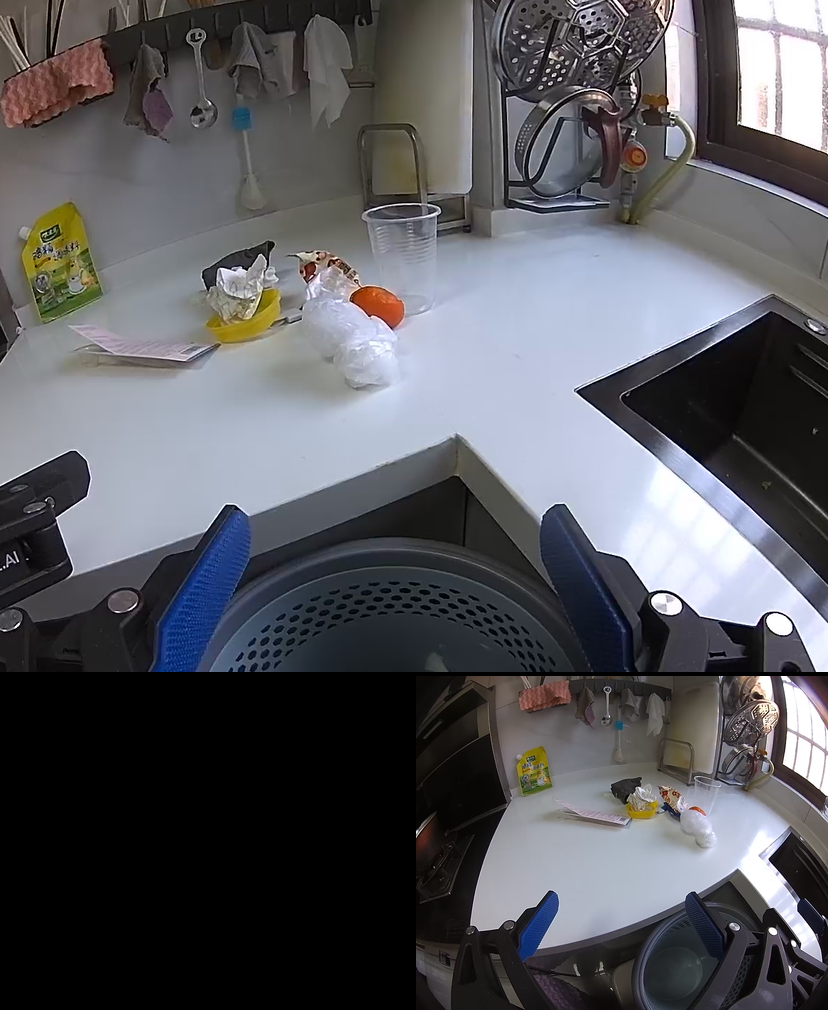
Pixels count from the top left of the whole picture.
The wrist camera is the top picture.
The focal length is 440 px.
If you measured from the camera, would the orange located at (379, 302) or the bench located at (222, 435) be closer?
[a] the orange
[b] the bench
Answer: b
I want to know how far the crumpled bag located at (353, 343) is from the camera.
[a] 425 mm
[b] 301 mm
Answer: b
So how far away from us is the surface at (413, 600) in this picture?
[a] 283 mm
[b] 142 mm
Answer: a
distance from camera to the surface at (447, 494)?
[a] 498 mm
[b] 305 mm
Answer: b
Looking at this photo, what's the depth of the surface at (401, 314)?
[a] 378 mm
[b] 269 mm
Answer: a
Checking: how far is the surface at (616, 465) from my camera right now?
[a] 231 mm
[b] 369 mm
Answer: a
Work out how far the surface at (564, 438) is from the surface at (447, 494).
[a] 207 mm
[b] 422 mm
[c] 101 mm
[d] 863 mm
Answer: c
